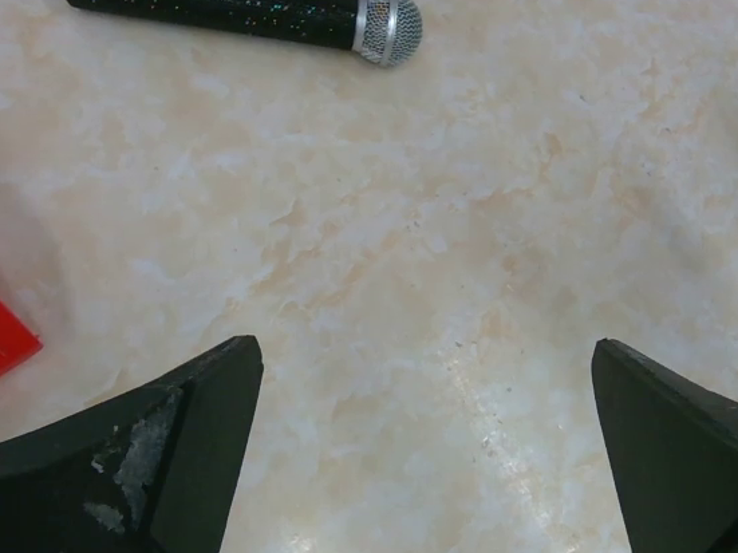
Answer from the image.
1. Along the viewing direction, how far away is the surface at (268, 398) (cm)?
~35.4cm
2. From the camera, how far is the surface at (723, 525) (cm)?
~7.8cm
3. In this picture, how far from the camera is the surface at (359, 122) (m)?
~0.420m
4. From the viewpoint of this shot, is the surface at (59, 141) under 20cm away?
no
